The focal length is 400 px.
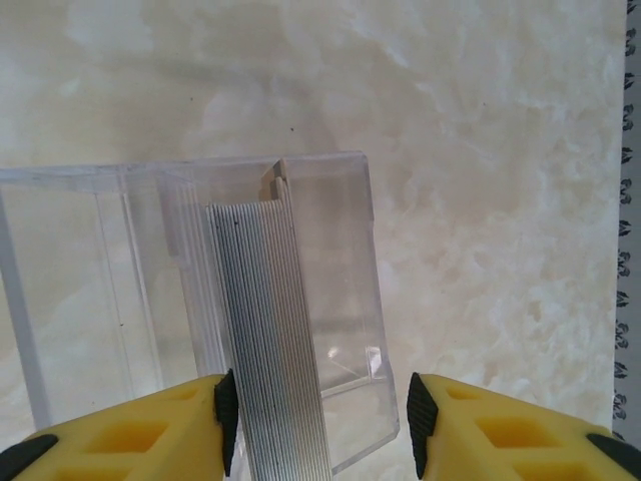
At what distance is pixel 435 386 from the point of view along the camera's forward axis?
0.081 meters

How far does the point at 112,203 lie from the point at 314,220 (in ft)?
0.264

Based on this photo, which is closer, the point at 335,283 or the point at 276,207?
the point at 276,207

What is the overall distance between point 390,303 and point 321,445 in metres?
0.096

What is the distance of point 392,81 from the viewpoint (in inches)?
7.44

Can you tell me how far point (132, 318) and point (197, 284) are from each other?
0.027 meters

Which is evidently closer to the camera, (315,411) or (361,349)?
(315,411)

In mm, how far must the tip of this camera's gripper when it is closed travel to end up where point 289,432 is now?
18

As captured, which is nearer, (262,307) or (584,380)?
(262,307)

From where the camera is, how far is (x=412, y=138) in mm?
195

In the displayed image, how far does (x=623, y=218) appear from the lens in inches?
12.55

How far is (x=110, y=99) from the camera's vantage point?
14.2cm

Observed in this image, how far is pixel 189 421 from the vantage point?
0.068m

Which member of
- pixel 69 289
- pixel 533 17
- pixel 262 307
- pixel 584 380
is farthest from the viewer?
pixel 584 380

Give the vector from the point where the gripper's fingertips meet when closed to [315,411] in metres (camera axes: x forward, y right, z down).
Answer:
(0.012, -0.002, 0.009)

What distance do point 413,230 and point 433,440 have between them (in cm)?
13.2

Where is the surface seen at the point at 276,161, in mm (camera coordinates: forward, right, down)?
(166, -18, -35)

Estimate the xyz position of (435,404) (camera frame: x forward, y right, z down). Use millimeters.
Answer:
(74, 22, 30)

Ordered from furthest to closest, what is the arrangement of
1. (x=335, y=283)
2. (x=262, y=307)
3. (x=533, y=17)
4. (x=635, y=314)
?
(x=635, y=314) → (x=533, y=17) → (x=335, y=283) → (x=262, y=307)

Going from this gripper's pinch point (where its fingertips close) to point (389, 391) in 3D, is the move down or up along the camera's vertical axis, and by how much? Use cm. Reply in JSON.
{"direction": "down", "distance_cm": 3.7}

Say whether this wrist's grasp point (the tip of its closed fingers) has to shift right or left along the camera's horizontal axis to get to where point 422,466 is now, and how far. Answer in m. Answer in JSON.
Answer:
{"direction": "right", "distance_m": 0.021}

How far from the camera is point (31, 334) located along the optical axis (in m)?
0.135

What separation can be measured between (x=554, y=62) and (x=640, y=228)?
170 millimetres

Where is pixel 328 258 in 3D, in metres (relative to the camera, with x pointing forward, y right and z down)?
(0.179, 0.003, 0.006)

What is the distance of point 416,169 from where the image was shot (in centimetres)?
19.6

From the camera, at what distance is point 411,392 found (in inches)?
3.57

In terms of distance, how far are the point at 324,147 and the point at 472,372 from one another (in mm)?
146
